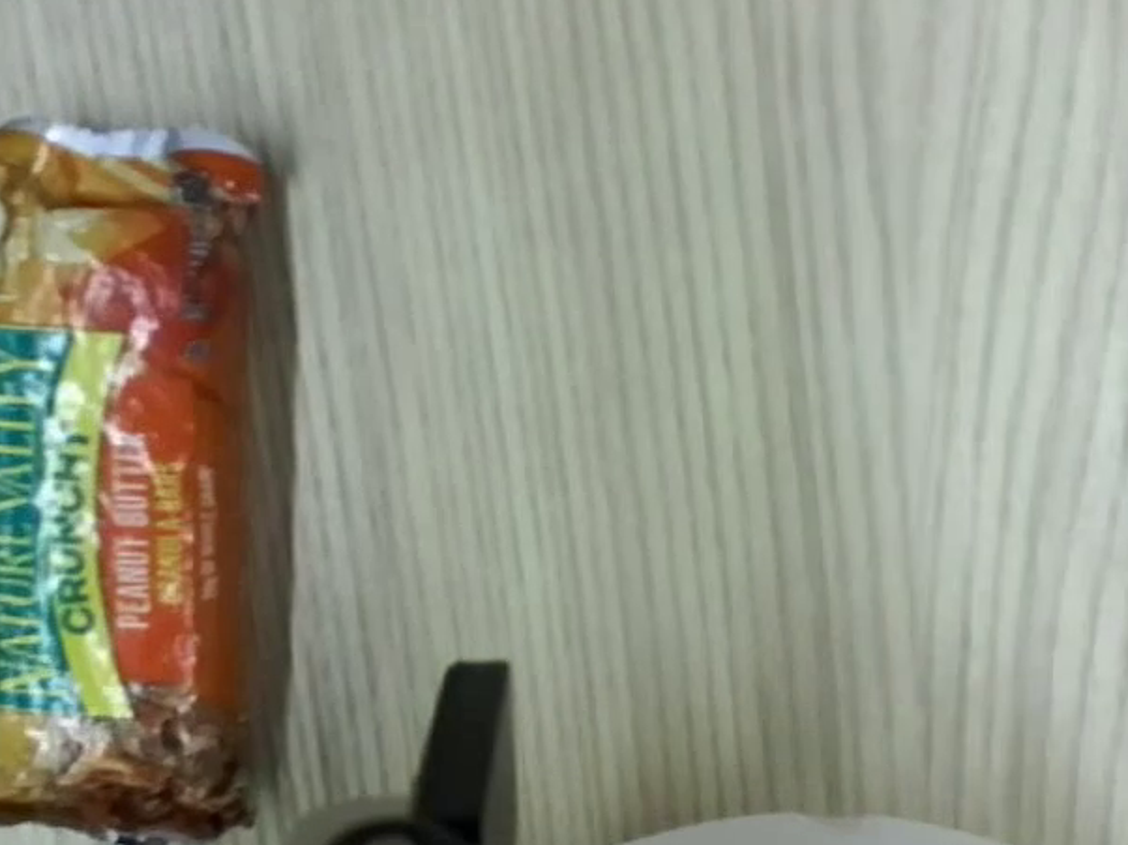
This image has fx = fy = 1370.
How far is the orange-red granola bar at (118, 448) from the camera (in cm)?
23.4
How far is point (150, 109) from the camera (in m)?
0.24
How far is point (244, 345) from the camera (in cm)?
23.6
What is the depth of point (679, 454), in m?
0.25
